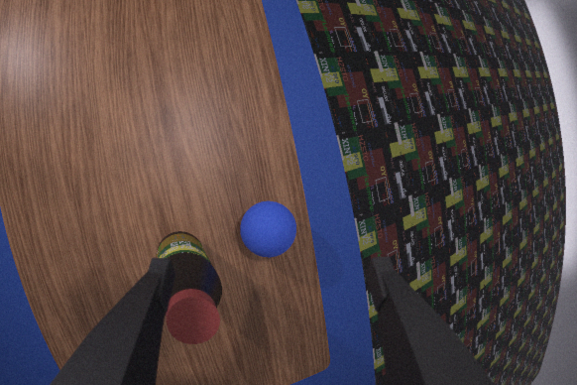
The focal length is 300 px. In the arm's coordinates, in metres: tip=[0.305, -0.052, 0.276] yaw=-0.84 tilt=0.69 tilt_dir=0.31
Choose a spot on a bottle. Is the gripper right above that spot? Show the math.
Bottle: pixel (192, 275)
Going straight down, the gripper lands at: (208, 216)
Offset right in the image ~ -0.028 m
Offset up in the image ~ -0.022 m
Image right, in the arm's axes = (cos(yaw), sin(yaw)) = (cos(-0.84), sin(-0.84)) = (0.667, -0.745)
Image up, in the arm's axes = (-sin(yaw), cos(yaw)) = (0.745, 0.667)
Move = offset right * image right + offset up * image up = -0.028 * (0.667, -0.745) + (-0.022) * (0.745, 0.667) = (-0.035, 0.006) m
New position = tip + move = (0.305, -0.052) + (-0.035, 0.006) = (0.270, -0.046) m
Length of the move = sqrt((-0.035)**2 + 0.006**2) = 0.036 m
Lined up (within 0.02 m)? 0.036 >= 0.02, so no
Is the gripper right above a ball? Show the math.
Ball: pixel (268, 229)
Going straight down, the gripper lands at: (208, 216)
Offset right in the image ~ 0.047 m
Offset up in the image ~ -0.009 m
Image right, in the arm's axes = (cos(yaw), sin(yaw)) = (cos(-0.84), sin(-0.84)) = (0.667, -0.745)
Image up, in the arm's axes = (-sin(yaw), cos(yaw)) = (0.745, 0.667)
Move = offset right * image right + offset up * image up = 0.047 * (0.667, -0.745) + (-0.009) * (0.745, 0.667) = (0.025, -0.041) m
New position = tip + move = (0.305, -0.052) + (0.025, -0.041) = (0.330, -0.093) m
Length of the move = sqrt(0.025**2 + (-0.041)**2) = 0.048 m
Lined up (within 0.02 m)? 0.048 >= 0.02, so no
